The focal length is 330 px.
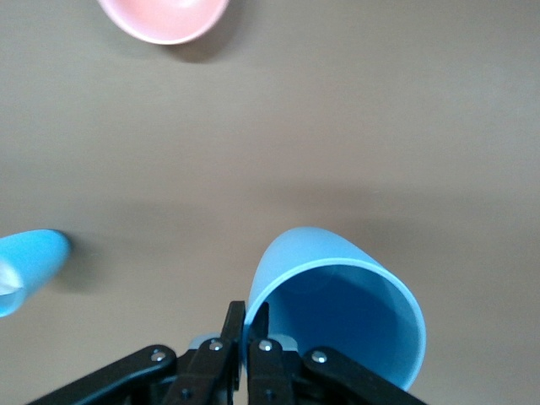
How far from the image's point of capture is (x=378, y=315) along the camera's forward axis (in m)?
0.17

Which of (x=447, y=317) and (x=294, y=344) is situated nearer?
(x=294, y=344)

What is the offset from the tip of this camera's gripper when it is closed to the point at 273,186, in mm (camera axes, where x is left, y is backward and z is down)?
(-13, -255, -82)

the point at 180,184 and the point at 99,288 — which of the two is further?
the point at 99,288

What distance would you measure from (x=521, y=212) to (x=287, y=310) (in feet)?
1.27

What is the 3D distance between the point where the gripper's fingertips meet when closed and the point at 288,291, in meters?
0.08

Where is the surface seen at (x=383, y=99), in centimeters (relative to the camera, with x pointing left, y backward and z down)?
(-13.4, -39.2, -12.6)

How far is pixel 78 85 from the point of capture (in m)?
0.39

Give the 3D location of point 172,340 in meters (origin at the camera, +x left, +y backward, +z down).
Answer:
(0.146, -0.477, 0.201)

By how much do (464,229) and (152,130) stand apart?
426 millimetres

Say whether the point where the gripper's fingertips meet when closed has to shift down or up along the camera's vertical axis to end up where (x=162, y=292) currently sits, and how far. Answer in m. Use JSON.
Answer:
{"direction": "down", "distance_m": 0.065}

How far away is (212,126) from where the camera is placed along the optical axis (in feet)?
1.31

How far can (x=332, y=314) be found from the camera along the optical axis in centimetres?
20.7

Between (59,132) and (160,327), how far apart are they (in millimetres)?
295

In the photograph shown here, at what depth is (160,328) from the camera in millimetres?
472

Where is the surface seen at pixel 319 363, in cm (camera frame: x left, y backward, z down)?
(-1.5, -10.6, 5.2)

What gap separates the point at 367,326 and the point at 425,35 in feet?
1.16

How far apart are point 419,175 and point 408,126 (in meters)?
0.07

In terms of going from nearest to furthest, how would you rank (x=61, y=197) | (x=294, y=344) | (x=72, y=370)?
(x=294, y=344)
(x=61, y=197)
(x=72, y=370)

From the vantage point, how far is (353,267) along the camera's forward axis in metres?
0.22

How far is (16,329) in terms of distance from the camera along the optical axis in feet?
1.54

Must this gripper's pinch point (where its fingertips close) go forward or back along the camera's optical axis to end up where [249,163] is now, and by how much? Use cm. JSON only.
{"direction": "forward", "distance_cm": 24.8}

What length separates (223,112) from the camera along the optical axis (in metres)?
0.40

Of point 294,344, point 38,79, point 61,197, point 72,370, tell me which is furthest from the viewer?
point 72,370

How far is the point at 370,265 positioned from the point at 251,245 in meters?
0.32

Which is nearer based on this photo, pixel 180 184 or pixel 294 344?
pixel 294 344

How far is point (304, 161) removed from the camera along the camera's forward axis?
41.1 centimetres
